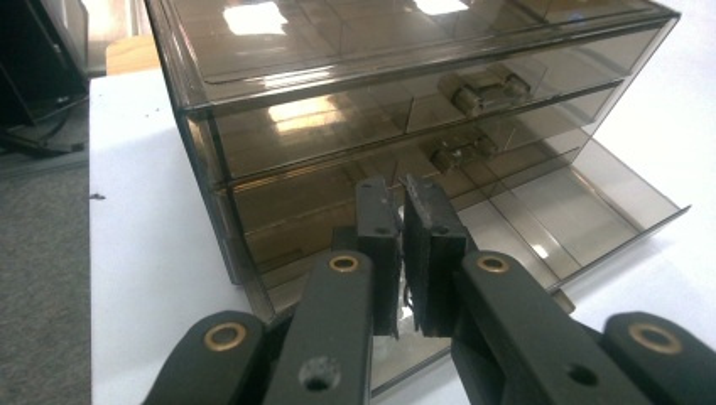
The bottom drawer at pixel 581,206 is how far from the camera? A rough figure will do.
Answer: 231 mm
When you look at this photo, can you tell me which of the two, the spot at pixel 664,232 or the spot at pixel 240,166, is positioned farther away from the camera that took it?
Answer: the spot at pixel 664,232
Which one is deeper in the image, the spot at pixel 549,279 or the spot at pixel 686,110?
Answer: the spot at pixel 686,110
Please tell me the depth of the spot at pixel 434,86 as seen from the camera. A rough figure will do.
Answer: 139 mm
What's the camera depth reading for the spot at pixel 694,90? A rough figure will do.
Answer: 344 mm
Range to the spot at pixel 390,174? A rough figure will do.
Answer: 168 mm
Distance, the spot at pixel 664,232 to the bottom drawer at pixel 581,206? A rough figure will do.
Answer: 52 mm
